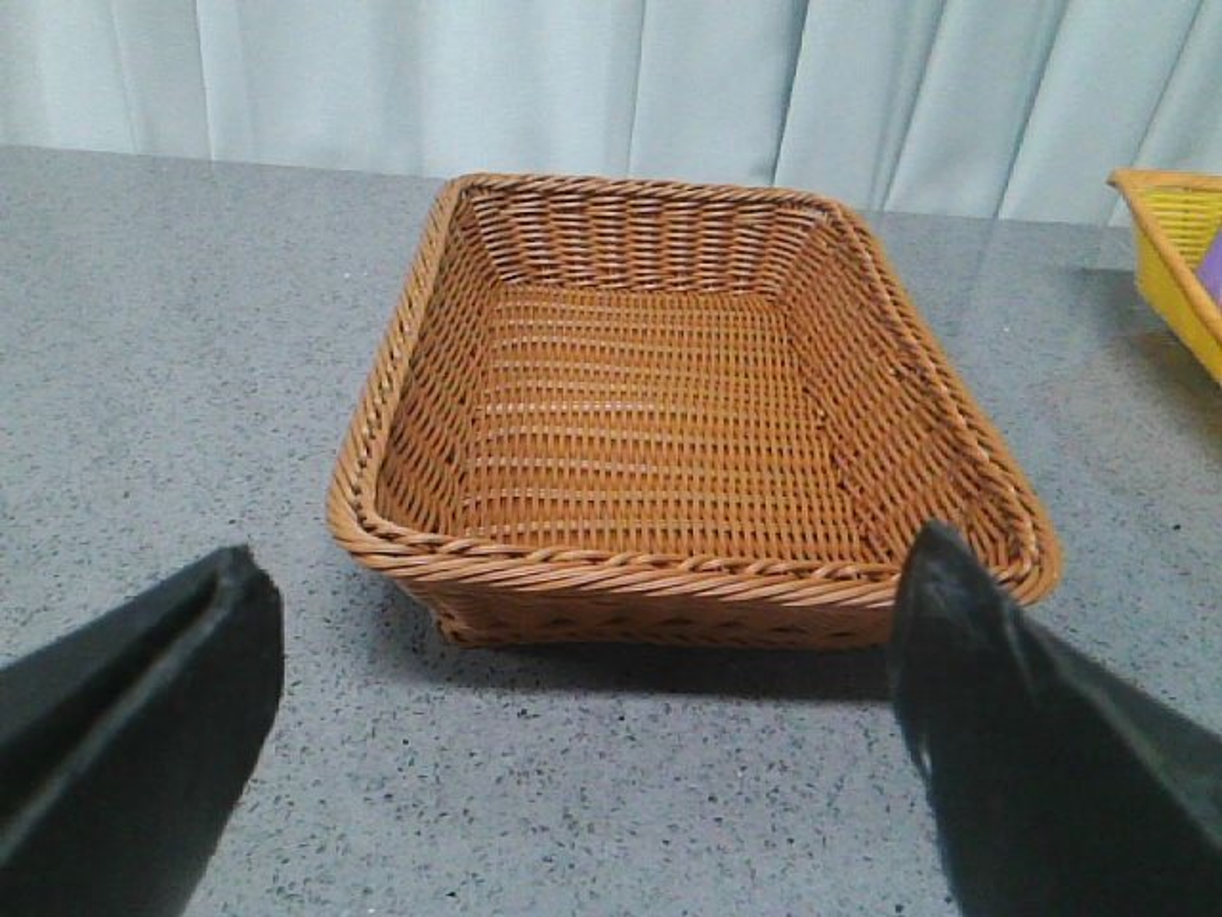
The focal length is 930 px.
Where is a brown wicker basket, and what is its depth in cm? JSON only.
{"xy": [663, 411], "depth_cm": 45.7}
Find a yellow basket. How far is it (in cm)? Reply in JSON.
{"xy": [1177, 205], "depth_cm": 59.5}
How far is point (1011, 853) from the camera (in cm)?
8.3
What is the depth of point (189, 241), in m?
0.59
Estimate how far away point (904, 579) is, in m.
0.10
